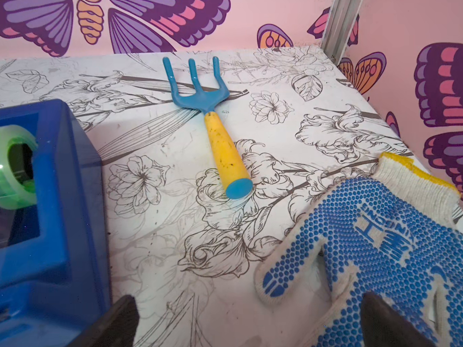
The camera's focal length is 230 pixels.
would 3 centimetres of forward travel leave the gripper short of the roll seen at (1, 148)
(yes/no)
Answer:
Yes
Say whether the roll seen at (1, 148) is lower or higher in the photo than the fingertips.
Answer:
Higher
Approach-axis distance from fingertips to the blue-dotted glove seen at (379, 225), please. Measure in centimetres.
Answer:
9.4
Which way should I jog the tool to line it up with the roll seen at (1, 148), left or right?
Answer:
left
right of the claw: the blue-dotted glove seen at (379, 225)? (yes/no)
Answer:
Yes
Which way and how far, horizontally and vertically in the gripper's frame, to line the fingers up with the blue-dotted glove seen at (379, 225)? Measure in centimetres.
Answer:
right 11.0 / down 3.1
